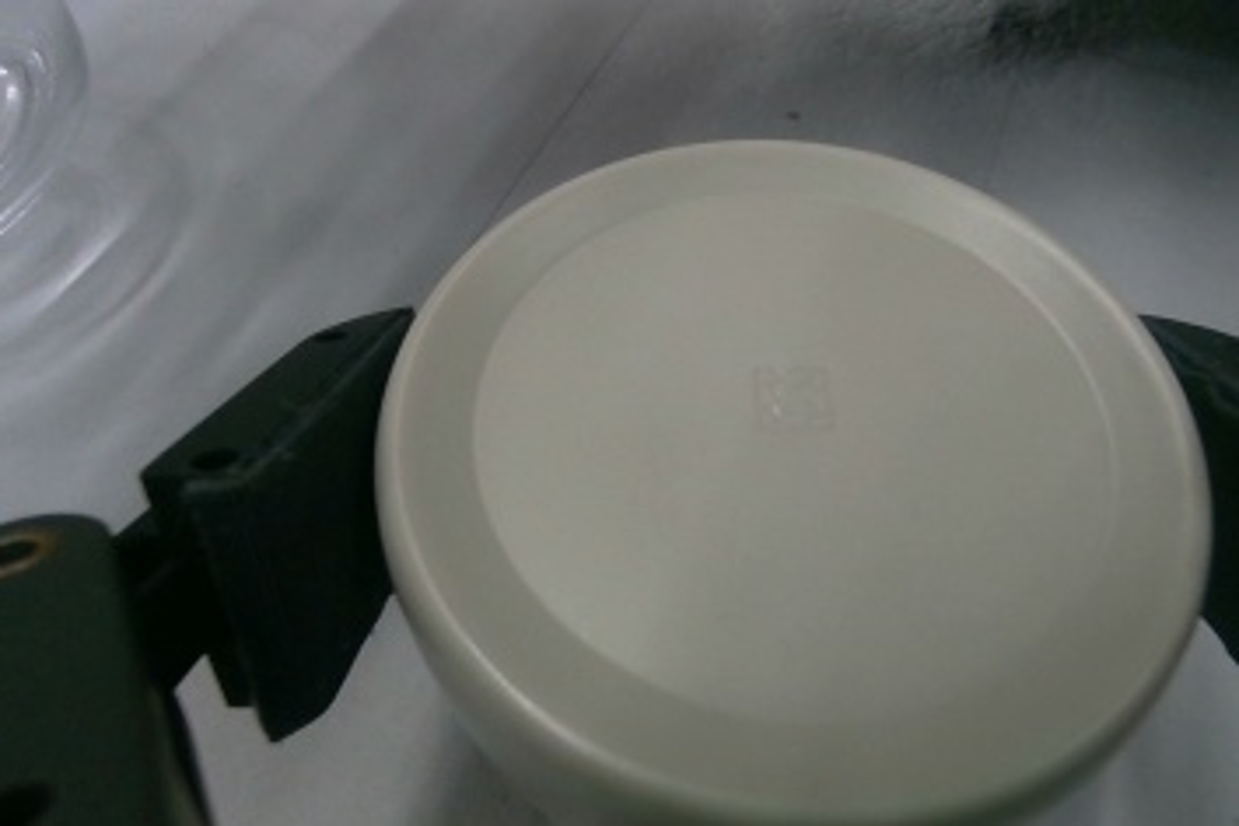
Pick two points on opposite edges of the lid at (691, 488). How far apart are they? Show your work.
Physical size: about 7.8 cm
Edges: (379, 488), (1205, 488)
Apparent size = 1205 - 379 = 826 px
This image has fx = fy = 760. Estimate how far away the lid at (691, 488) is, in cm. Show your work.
Distance from the camera = focal length * physical size / apparent size = 760 * 7.8 / 826 = 7.2 cm
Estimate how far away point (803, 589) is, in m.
0.07
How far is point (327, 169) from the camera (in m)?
0.16
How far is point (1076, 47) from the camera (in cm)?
18.6
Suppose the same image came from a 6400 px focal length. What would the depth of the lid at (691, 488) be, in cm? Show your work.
Distance from the camera = focal length * physical size / apparent size = 6400 * 7.8 / 826 = 60.4 cm
